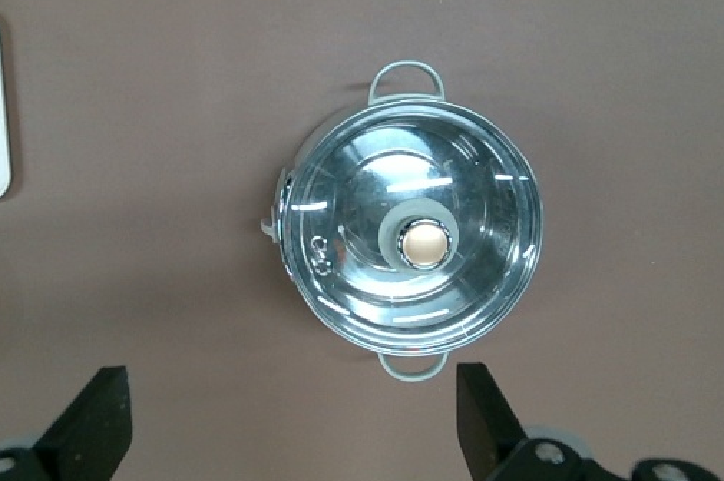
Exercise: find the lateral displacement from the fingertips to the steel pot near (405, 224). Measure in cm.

Probably 7.6 cm to the right.

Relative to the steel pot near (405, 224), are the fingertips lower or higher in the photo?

The fingertips are lower in the photo.

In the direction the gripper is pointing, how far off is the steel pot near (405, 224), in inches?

11.9 in forward.

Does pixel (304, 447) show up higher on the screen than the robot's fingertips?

No.

